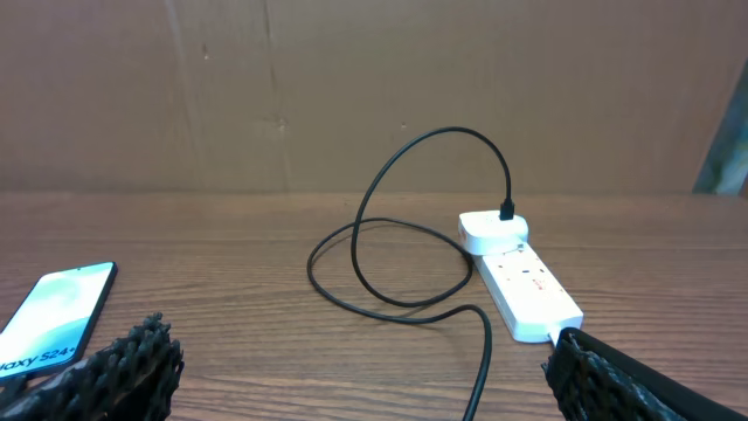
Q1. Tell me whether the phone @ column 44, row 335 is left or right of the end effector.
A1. left

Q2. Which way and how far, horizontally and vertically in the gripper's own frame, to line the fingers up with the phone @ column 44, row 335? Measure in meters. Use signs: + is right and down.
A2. [-0.298, 0.175]

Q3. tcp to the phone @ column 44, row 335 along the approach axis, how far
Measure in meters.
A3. 0.189

